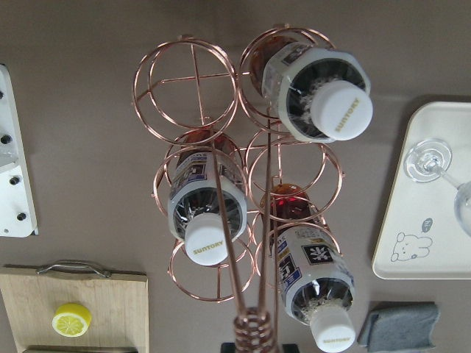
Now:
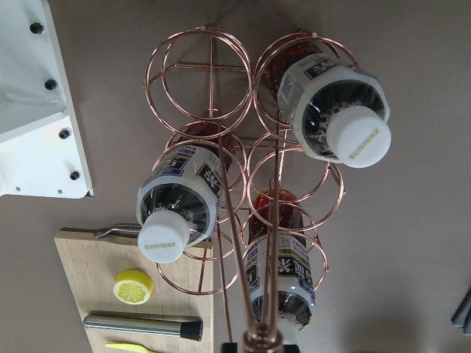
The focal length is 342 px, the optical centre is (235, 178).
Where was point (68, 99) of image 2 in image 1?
[21, 151]
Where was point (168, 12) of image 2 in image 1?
[111, 87]
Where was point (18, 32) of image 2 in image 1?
out of view
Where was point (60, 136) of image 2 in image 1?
[11, 182]
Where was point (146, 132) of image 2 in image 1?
[89, 179]
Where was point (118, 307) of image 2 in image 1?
[56, 341]
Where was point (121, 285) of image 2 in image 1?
[59, 318]
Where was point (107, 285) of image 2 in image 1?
[47, 319]
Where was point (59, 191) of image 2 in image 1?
[6, 230]
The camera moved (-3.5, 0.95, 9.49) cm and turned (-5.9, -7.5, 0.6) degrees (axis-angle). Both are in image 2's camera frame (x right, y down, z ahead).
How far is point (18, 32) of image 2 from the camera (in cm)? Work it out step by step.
Same point in image 1: out of view, so can't triangulate
Depth by eye ≈ 35.8 cm
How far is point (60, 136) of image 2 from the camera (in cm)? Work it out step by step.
Same point in image 1: (11, 182)
Lens distortion: small
With the camera's turn undone = (11, 182) rotated by (5.9, 7.5, -0.6) degrees = (69, 150)
Parallax in y = 150 - 136 = 14 px
Pixels from centre = 150 - 178 = -28 px
Depth = (focal length · move down - pixels from centre · move ahead) / parallax = (342 · 0.95 - (-28) · 9.49) / 14 = (324.9 - (-265.72)) / 14 = 590.62 / 14 = 42.2 cm
